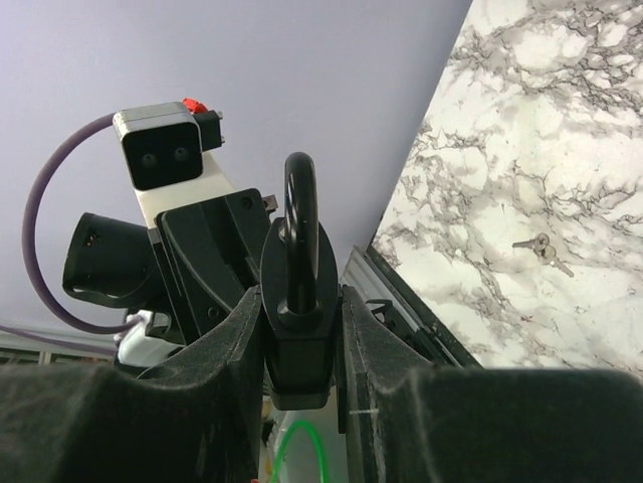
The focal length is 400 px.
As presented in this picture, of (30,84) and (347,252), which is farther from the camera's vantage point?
(347,252)

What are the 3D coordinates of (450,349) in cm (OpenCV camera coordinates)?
(15.8, 13.2, 49.4)

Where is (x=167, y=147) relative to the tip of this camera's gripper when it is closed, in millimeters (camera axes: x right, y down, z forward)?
(-82, -73, 69)

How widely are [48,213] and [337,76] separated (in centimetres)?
51.9

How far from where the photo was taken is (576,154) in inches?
15.34

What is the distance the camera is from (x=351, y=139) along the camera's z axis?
27.88 inches

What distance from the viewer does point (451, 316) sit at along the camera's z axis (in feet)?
1.650

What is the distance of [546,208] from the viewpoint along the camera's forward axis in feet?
1.337

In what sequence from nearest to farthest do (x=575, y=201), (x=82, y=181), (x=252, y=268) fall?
(x=252, y=268) → (x=575, y=201) → (x=82, y=181)

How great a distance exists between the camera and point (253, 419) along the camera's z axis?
0.307 ft

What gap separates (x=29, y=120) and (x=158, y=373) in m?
0.665

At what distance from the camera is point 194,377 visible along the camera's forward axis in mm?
70

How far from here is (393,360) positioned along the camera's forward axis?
3.11 inches

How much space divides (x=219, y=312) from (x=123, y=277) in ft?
0.353

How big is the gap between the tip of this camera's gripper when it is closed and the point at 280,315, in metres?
0.032

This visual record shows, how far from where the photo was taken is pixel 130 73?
0.578 metres

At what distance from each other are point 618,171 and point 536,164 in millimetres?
93

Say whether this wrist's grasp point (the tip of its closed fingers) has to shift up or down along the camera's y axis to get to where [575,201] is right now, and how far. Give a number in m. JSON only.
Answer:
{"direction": "up", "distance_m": 0.061}

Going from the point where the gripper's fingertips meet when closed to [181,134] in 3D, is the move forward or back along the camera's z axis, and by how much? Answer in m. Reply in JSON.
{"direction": "forward", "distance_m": 0.068}

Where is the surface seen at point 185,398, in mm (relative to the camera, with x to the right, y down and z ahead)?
(-18, 20, 50)

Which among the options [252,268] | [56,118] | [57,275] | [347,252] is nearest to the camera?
[252,268]

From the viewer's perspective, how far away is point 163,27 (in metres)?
0.567

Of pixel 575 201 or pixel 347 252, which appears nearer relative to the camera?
pixel 575 201

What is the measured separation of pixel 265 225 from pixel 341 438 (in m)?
0.579

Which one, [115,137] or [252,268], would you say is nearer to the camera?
[252,268]

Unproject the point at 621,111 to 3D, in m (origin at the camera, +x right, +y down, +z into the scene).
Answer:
(0.272, -0.122, 0.356)

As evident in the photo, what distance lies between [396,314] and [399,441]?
0.576 metres
